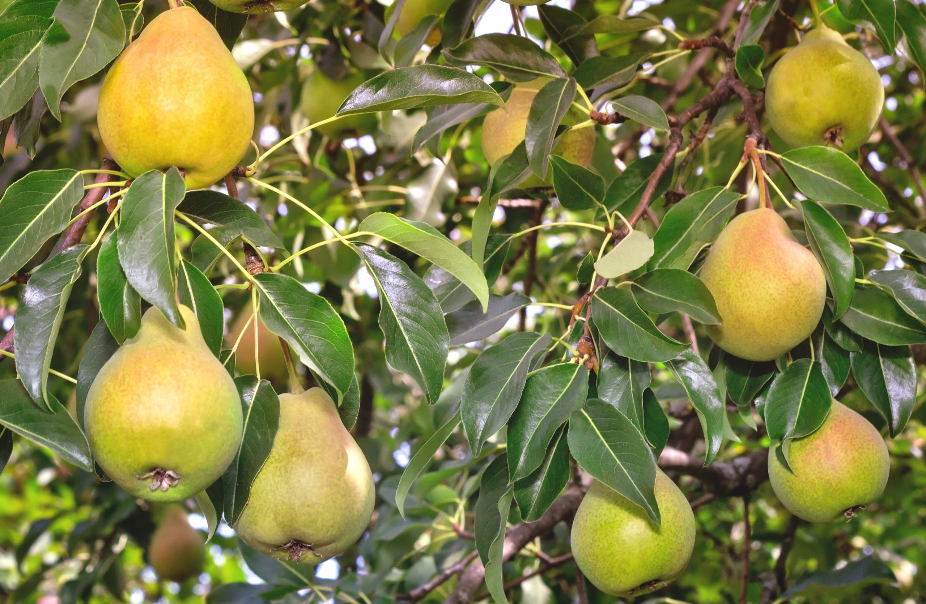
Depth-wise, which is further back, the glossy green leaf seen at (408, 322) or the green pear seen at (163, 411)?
glossy green leaf
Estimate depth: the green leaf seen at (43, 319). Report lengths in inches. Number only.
22.4
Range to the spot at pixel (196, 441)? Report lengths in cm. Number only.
54.0
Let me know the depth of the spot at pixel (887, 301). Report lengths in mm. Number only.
662
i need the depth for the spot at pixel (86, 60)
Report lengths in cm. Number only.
56.8
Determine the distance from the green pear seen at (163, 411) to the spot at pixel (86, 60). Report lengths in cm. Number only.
17.5
